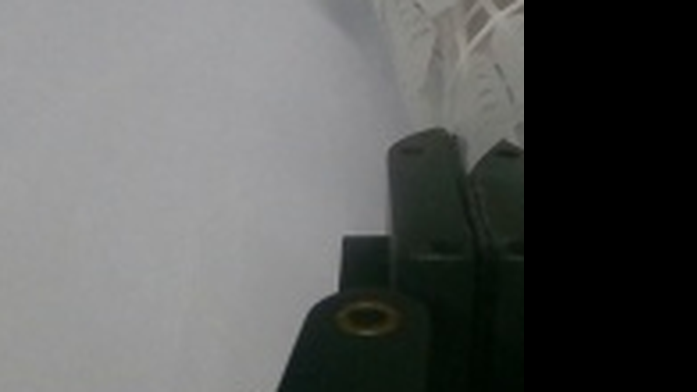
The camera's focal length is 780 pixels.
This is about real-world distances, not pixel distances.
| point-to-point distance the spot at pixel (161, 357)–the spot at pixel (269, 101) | 6 cm |
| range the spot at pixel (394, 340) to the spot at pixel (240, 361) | 9 cm |
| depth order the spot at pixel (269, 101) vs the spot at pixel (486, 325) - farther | The spot at pixel (269, 101) |
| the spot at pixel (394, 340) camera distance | 7 cm |
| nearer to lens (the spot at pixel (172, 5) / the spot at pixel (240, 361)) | The spot at pixel (240, 361) |
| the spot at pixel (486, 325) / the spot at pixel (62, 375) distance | 11 cm |
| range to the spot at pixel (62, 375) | 17 cm |
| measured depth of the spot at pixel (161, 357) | 16 cm |
